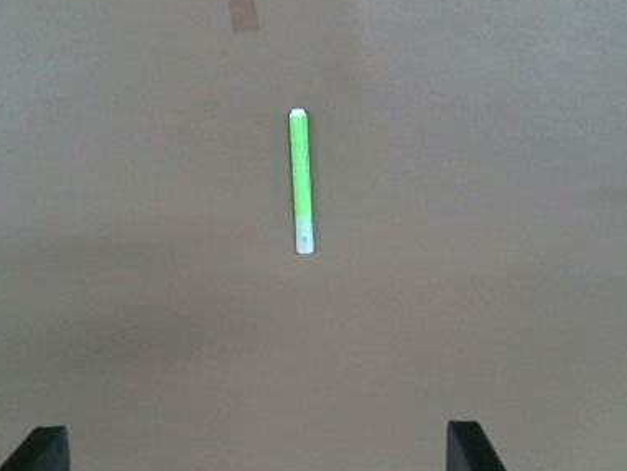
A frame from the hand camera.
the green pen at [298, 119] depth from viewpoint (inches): 22.9
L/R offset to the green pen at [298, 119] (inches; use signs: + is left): -0.3
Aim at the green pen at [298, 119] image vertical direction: up
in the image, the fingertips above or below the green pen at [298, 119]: below
